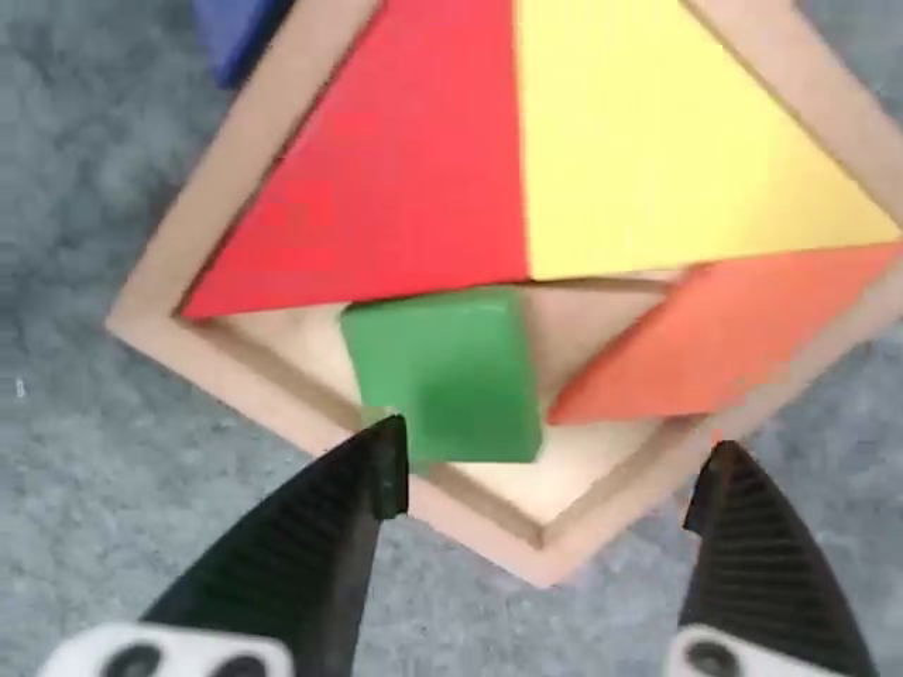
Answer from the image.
The real-world width of the small green square is close to 1.5 inches.
Along the camera's viewing axis, the small green square is 5.1 inches out.
From the viewpoint of this photo, the square wooden tray is 5.5 inches away.
The distance between the camera and the big yellow triangle seen at 663,157 comes out to 4.5 inches.
